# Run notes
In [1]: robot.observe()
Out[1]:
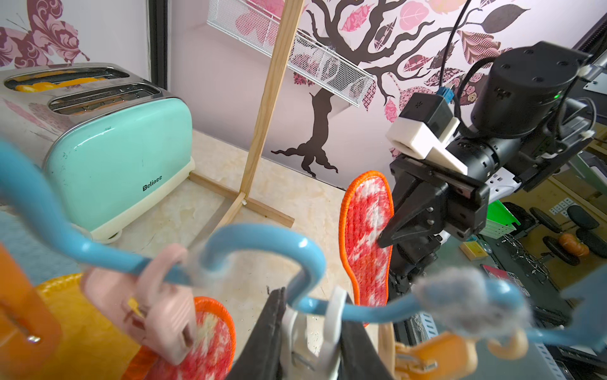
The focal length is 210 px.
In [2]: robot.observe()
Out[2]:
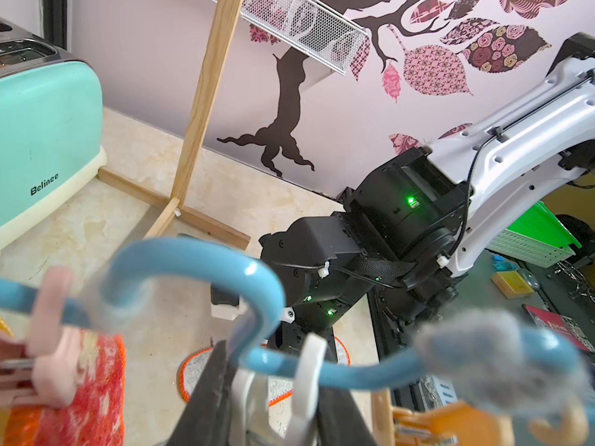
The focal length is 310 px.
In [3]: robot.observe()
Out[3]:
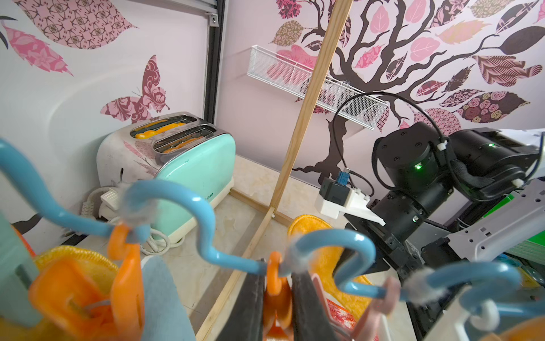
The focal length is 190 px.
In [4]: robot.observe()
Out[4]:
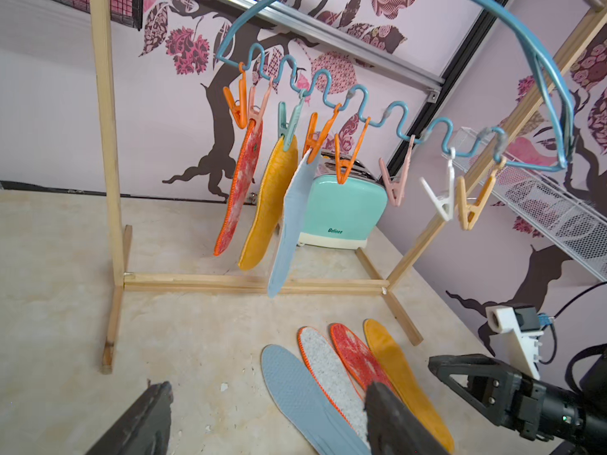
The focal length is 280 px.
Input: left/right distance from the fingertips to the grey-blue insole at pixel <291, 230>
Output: right: 4.3cm
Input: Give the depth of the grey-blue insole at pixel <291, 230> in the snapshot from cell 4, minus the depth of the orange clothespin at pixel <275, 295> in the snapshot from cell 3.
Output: 35.5cm
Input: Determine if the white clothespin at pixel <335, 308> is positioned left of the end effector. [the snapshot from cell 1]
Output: no
